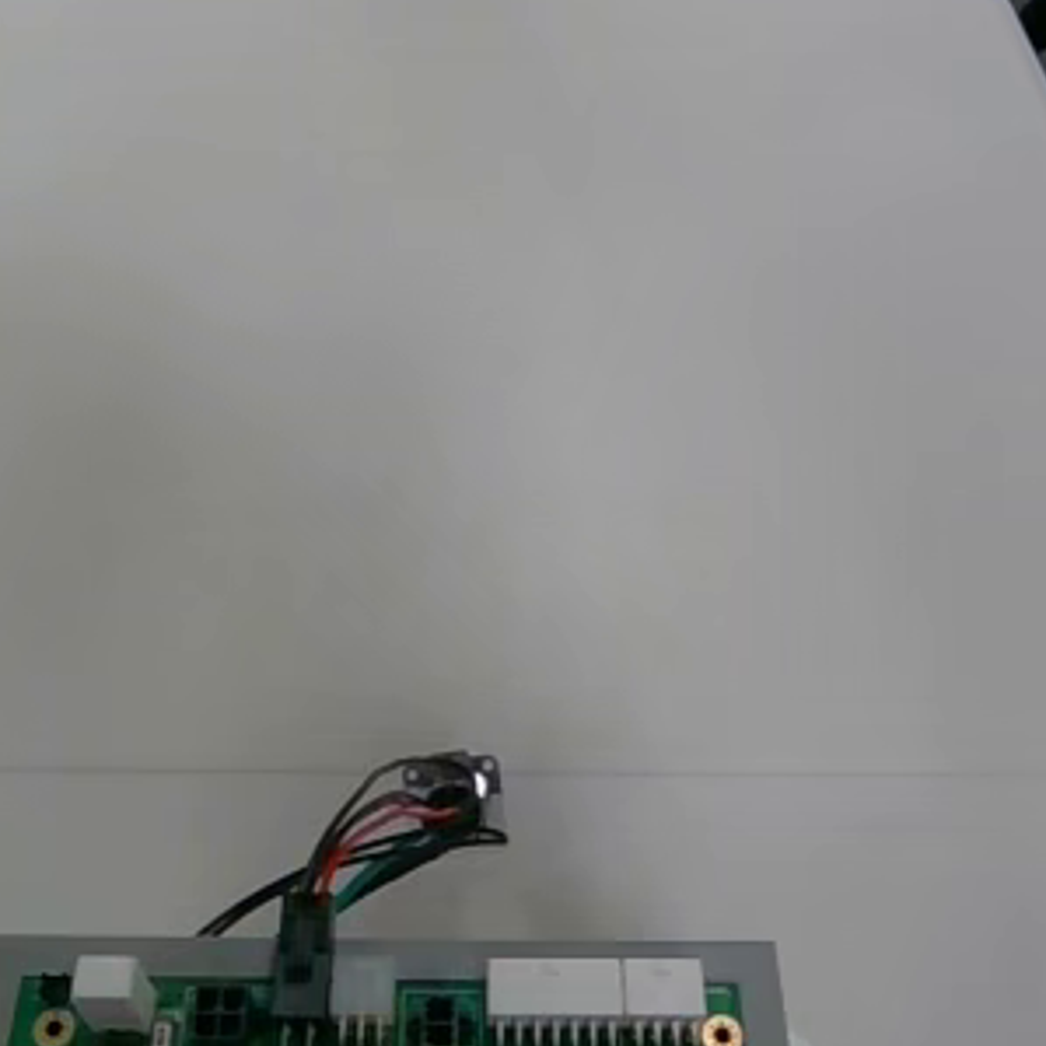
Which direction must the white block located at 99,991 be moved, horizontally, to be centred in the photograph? right
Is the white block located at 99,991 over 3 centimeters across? No.
